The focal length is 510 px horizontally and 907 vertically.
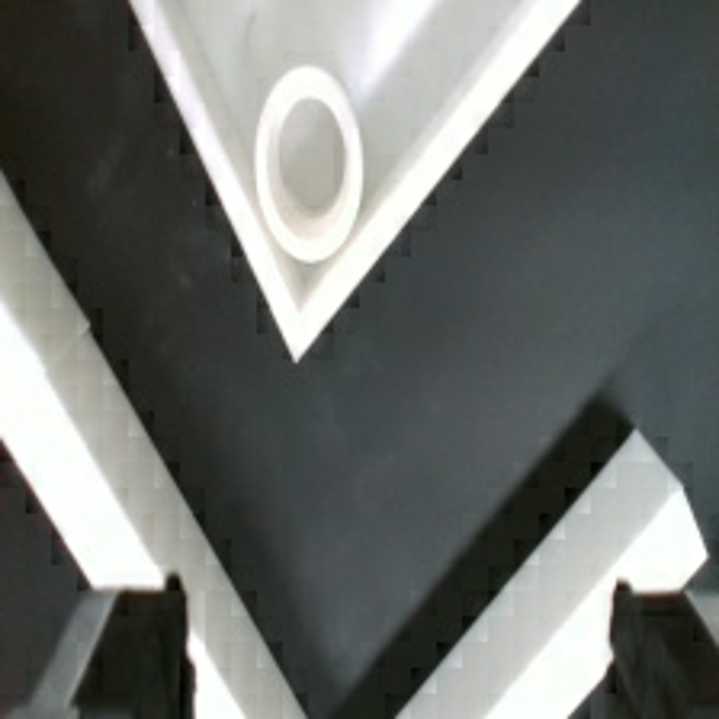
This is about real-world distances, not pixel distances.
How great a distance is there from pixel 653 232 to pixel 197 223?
6.59 inches

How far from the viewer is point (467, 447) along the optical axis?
0.658 feet

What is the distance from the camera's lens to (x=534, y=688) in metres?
0.188

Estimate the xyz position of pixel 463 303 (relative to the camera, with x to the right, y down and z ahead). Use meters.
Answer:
(0.037, -0.011, 0.191)

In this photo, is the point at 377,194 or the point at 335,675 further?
the point at 335,675

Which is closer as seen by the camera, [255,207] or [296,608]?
[255,207]

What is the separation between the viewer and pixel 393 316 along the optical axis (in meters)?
0.191

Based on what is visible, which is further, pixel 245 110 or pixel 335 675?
pixel 335 675

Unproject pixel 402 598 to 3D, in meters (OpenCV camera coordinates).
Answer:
(0.016, 0.057, 0.211)

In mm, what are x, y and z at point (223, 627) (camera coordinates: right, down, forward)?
(-54, 58, 192)

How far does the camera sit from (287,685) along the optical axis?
0.705 ft

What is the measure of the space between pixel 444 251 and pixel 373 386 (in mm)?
39

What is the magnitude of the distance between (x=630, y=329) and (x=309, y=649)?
14.7cm

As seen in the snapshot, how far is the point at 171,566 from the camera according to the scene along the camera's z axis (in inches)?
7.10

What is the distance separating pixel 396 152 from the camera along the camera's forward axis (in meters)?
0.180

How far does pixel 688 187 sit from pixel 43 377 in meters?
0.228

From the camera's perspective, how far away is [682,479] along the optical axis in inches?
8.16

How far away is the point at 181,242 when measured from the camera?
0.601 feet

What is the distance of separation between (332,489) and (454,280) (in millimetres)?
66

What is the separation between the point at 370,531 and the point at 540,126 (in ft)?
0.353

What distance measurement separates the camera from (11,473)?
197mm
